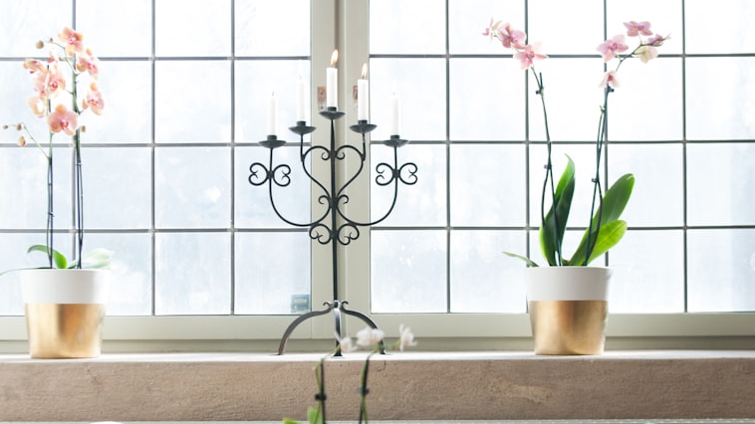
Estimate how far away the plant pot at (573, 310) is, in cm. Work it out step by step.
Opposite edges: (568, 266), (568, 355)
Actual span: about 27.1 cm
Span in the image = 355 - 266 = 89 px
Focal length: about 950 px
Distance = focal length * actual span / span in the image = 950 * 27.1 / 89 = 289.3 cm
